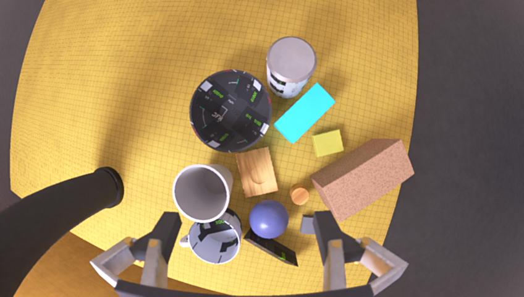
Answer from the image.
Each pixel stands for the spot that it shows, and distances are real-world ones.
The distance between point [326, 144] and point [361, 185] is 4.2 in.
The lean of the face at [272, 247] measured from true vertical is 0°.
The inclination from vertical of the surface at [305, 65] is 90°.
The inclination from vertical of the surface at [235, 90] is 36°.
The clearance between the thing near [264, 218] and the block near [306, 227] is 1.2 in.
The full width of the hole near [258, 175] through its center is 1.2 in.
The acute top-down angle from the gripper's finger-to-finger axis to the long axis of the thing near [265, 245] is 35°.
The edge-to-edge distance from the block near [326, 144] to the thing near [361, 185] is 0.5 in.
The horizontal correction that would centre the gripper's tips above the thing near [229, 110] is 3.9 in.
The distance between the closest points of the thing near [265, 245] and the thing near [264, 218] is 0.3 in.
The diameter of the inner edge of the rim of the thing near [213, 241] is 3.2 in.
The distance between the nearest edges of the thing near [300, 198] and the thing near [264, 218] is 0.7 in.
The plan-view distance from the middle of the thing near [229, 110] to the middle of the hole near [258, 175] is 4.5 in.
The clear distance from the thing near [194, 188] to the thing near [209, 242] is 0.3 in.
